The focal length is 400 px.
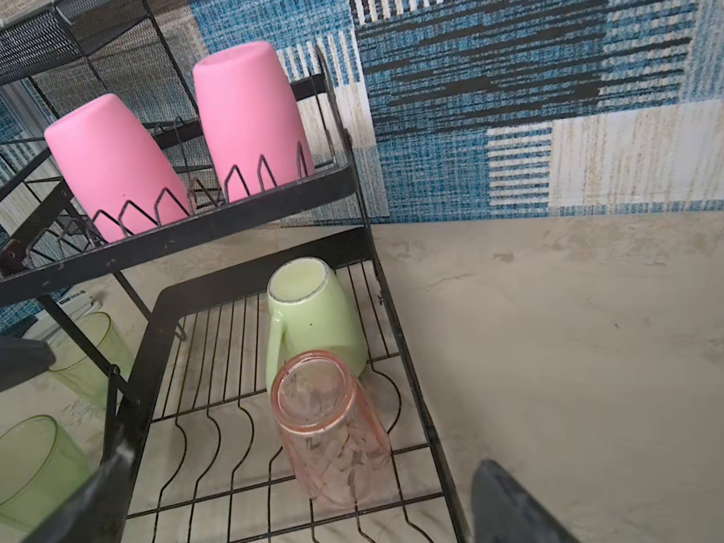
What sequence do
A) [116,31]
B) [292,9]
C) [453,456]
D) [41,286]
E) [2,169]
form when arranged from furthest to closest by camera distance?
1. [2,169]
2. [292,9]
3. [116,31]
4. [453,456]
5. [41,286]

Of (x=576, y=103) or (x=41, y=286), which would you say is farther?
(x=576, y=103)

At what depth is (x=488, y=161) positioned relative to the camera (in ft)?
1.818

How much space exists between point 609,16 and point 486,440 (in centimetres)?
39.8

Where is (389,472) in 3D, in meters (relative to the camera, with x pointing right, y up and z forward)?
(0.020, -0.154, 0.345)

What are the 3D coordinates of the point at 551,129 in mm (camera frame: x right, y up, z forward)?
(218, 158, 513)

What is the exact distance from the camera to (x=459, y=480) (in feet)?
1.133

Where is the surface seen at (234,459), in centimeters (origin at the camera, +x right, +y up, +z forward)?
(-12.4, -16.8, 37.8)

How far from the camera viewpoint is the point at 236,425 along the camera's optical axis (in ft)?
1.320

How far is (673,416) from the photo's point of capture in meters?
0.356

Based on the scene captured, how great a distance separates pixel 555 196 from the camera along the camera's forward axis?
1.850 feet

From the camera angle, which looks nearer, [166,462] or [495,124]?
[166,462]

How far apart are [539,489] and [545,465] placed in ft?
0.062

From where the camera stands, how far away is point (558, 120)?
1.658 ft

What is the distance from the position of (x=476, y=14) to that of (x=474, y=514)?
1.565 feet

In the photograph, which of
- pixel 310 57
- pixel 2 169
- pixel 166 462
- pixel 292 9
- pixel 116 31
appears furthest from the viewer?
pixel 2 169

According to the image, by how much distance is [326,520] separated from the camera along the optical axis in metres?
0.326

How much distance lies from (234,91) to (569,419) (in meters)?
0.355

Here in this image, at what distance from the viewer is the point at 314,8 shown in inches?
18.85

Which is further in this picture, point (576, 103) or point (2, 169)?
point (2, 169)

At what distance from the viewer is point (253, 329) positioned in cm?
49.9

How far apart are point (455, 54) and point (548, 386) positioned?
1.137ft

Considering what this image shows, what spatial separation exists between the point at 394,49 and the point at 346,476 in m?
0.437
